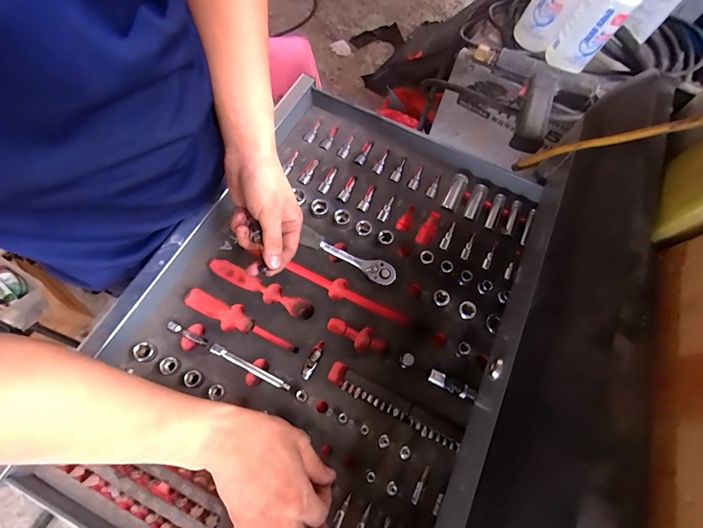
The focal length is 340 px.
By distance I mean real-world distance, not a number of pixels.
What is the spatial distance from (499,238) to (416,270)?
13.3cm

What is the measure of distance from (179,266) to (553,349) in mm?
411

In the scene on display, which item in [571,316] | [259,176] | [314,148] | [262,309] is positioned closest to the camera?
[571,316]

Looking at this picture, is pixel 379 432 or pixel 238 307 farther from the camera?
pixel 238 307

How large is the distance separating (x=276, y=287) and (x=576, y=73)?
604 mm

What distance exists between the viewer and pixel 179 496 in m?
0.345

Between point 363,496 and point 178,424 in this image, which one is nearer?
point 178,424

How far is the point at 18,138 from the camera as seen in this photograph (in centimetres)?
20.9

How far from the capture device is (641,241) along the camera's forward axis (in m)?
0.293

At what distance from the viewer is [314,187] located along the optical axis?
49.1 centimetres

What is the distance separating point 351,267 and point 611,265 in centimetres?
26.9

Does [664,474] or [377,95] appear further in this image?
[377,95]

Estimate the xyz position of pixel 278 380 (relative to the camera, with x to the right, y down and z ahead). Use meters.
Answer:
(-0.082, 0.131, 0.387)

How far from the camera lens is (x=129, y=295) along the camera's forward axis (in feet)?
1.204

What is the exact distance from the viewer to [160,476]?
342 millimetres

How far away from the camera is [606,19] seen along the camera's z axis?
499 millimetres

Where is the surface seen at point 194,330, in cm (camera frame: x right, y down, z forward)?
(-18.4, 7.8, 40.3)

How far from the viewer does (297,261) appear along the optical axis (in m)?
0.443

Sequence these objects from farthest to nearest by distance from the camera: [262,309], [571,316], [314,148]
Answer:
[314,148]
[262,309]
[571,316]

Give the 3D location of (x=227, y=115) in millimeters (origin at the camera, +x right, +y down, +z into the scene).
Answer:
(-119, -142, 330)

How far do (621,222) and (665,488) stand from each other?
206mm

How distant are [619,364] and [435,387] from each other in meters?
0.194

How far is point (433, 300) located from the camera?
0.432 meters
